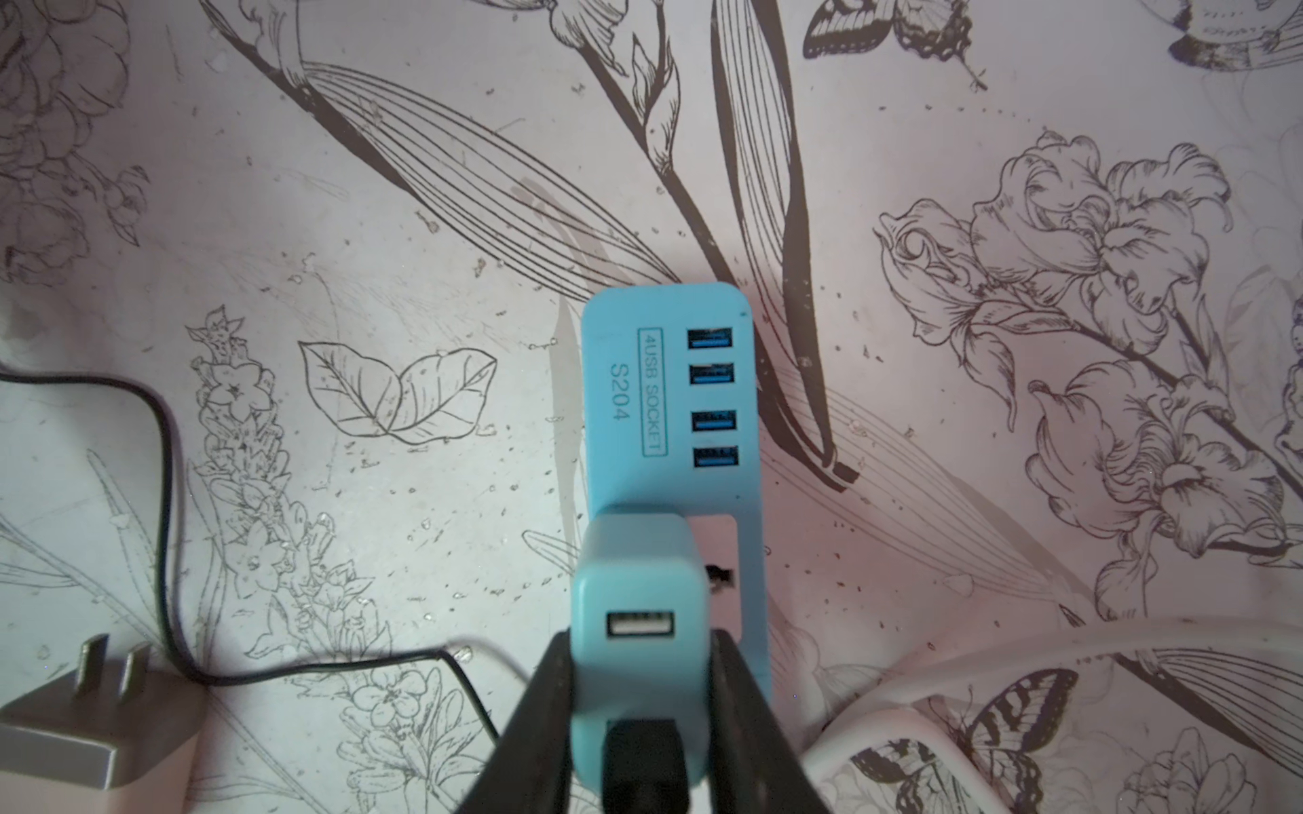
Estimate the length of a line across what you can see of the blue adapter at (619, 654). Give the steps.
Actual span ≈ 2.5 cm
Opposite edges: (571, 654), (708, 654)
Span in pixels = 708 - 571 = 137 px
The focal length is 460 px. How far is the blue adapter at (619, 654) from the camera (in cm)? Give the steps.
Depth = focal length × actual span / span in pixels = 460 × 2.5 / 137 = 8.4 cm
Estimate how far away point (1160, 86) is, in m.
0.168
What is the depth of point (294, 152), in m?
0.156
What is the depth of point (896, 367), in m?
0.162
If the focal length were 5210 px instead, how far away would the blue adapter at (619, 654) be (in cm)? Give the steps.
Depth = focal length × actual span / span in pixels = 5210 × 2.5 / 137 = 95.1 cm
